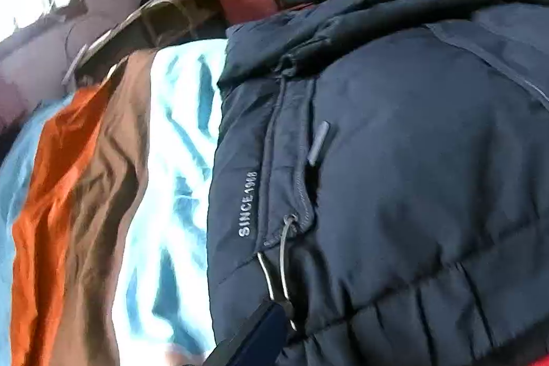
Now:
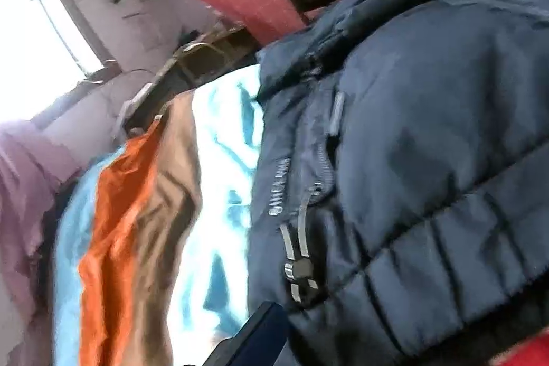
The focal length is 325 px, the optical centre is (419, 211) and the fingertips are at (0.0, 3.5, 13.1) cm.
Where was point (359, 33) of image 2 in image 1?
[343, 46]
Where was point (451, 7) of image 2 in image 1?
[442, 47]
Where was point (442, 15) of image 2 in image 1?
[436, 60]
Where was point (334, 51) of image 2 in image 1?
[313, 58]
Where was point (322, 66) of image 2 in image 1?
[296, 69]
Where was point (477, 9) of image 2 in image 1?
[474, 68]
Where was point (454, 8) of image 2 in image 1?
[447, 51]
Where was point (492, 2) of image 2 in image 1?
[484, 55]
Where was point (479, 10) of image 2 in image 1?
[477, 71]
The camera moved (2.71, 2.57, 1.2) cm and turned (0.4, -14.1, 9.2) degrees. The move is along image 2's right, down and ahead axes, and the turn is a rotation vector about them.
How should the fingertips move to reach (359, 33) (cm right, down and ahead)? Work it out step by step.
Same point in image 1: (343, 46)
Lens distortion: too large to triangulate
Estimated depth: about 27.7 cm
Right of the camera: about -5.8 cm
Down from the camera: about -17.2 cm
From the fingertips = (right, down, depth) - fingertips = (-5.8, -17.2, 27.7) - (0.0, 3.5, 13.1) = (-5.8, -20.7, 14.6) cm
If I closed now, would that point be between the fingertips? no
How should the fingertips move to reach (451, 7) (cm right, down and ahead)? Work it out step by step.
Same point in image 1: (442, 47)
Lens distortion: too large to triangulate
Estimated depth: about 20.7 cm
Right of the camera: about 2.4 cm
Down from the camera: about -15.3 cm
From the fingertips = (right, down, depth) - fingertips = (2.4, -15.3, 20.7) - (0.0, 3.5, 13.1) = (2.4, -18.8, 7.6) cm
If I closed now, would that point be between the fingertips? no
